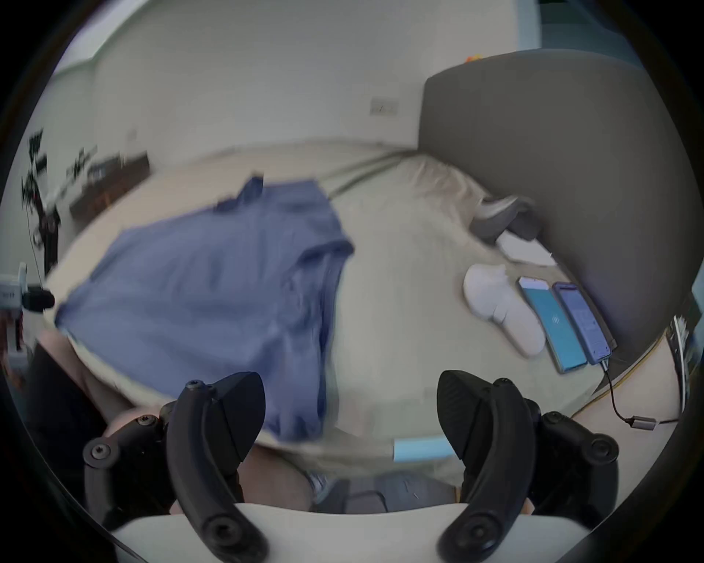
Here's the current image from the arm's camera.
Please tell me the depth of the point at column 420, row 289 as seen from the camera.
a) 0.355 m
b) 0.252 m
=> b
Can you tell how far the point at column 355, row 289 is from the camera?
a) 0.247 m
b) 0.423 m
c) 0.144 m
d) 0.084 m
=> a
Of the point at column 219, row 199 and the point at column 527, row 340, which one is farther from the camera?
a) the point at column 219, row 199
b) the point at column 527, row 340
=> a
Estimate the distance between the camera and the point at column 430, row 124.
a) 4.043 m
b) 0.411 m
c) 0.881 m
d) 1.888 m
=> c
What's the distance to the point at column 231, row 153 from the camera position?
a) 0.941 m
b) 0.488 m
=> a
